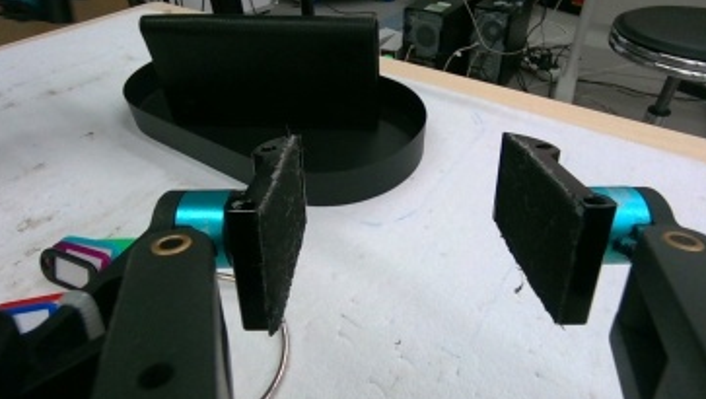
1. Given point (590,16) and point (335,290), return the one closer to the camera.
point (335,290)
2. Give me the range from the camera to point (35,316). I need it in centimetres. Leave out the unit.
22.2
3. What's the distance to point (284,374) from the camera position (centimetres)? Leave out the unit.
20.5
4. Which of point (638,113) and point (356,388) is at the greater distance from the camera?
point (638,113)
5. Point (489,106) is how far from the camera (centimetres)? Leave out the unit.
39.0
